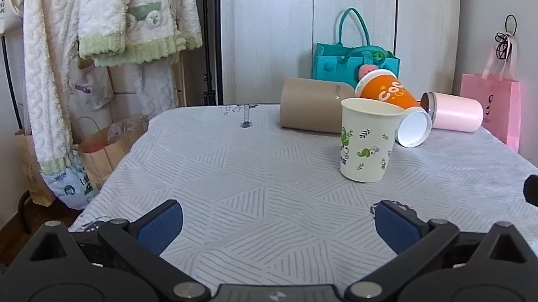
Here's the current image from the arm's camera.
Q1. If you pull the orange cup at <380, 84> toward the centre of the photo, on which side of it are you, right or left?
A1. left

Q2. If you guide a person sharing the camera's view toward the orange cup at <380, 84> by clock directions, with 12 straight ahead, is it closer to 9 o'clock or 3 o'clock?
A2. 3 o'clock

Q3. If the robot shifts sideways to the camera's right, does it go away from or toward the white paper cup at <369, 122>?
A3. toward

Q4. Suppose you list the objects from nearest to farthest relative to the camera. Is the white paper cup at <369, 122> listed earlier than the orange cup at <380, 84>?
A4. yes

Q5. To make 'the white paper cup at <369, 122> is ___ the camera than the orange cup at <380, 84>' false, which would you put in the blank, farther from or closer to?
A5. farther from

